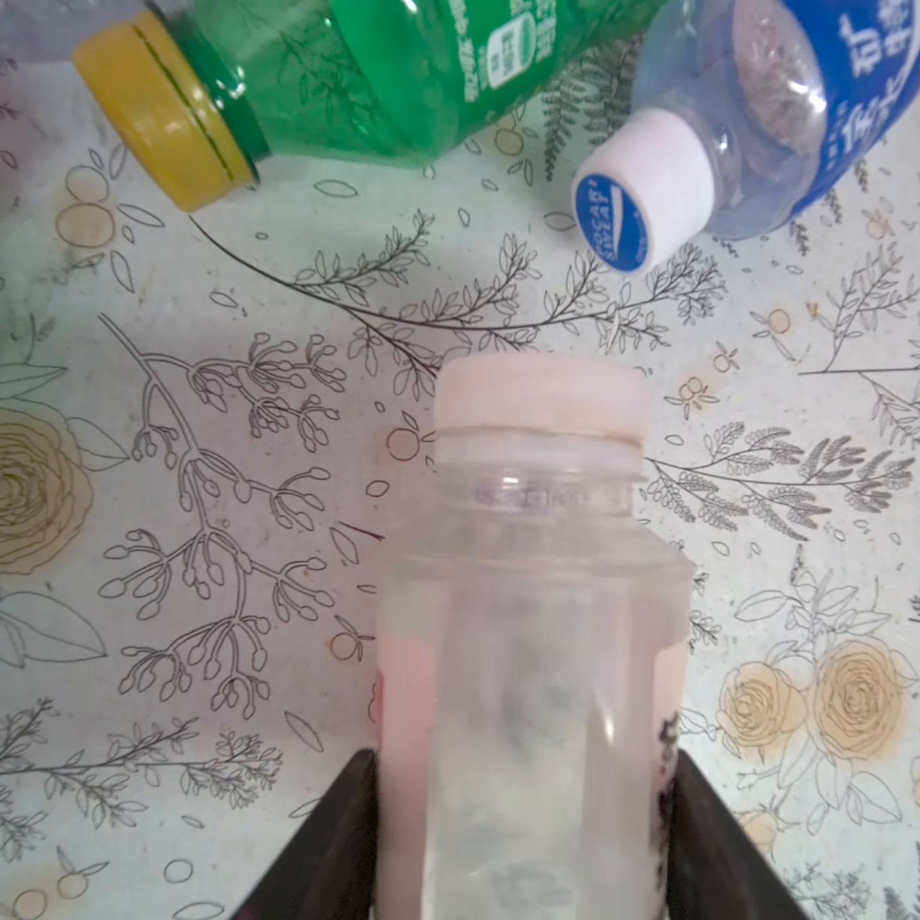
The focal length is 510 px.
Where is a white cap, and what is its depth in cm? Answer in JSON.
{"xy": [642, 183], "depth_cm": 12.1}
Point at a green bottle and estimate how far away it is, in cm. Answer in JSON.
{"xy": [238, 81], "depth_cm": 10.3}
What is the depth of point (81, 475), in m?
0.130
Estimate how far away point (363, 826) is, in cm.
8.0
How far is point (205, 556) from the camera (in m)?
0.136
